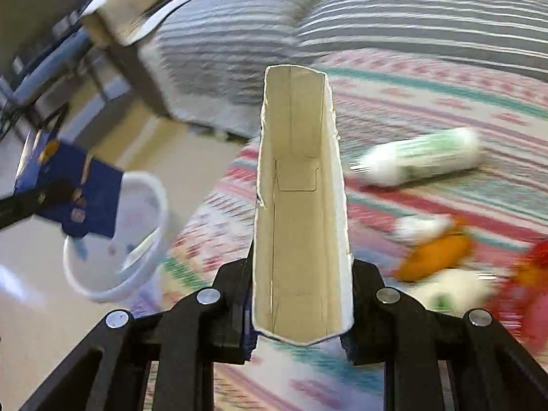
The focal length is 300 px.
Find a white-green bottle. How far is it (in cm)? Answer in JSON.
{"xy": [423, 158], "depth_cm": 23.8}
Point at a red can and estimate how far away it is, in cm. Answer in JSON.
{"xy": [541, 282], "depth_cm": 14.0}
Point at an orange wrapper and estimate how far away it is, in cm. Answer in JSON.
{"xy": [436, 251], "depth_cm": 19.1}
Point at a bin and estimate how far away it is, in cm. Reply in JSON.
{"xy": [121, 271], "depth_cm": 41.9}
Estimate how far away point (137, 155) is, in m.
0.968
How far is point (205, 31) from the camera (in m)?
0.586
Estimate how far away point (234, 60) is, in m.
0.585
